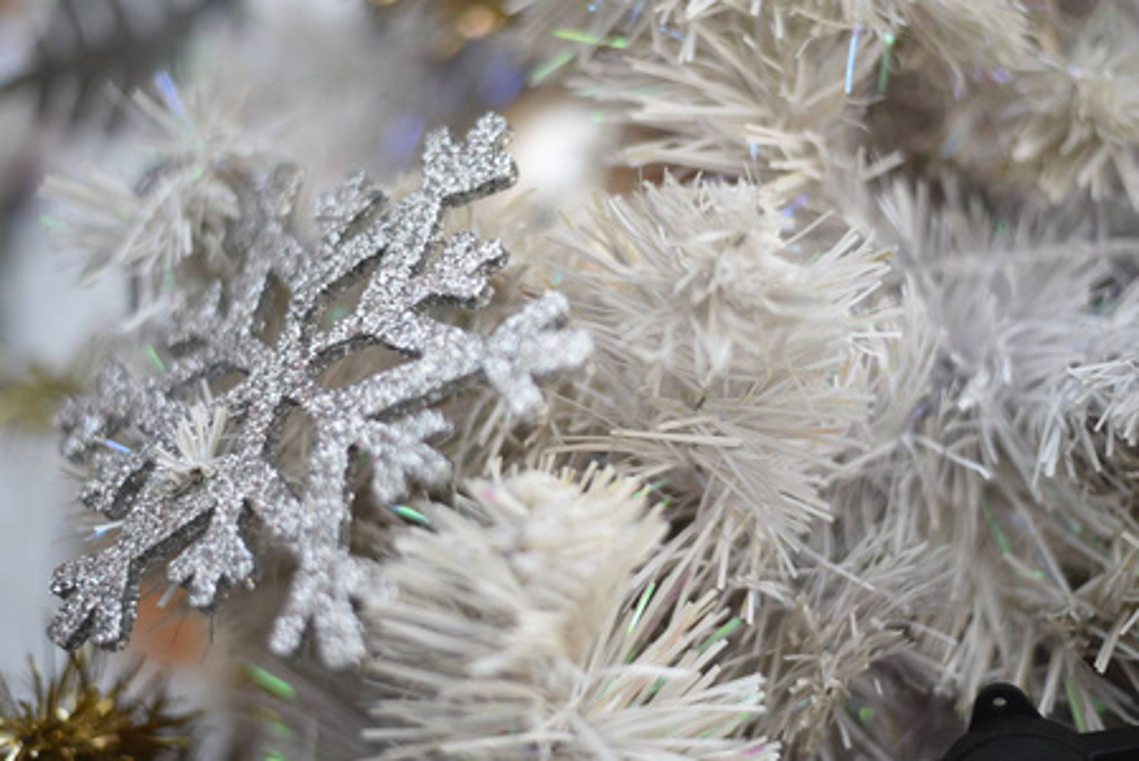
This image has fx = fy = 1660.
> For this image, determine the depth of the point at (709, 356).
The camera sees the point at (709, 356) at a depth of 216 mm.
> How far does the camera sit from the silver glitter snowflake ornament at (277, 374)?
In camera coordinates, the silver glitter snowflake ornament at (277, 374) has a depth of 244 mm.
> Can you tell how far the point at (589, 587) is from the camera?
Measured from the camera, the point at (589, 587) is 198 mm away.
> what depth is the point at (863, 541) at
The point at (863, 541) has a depth from the camera of 251 mm.
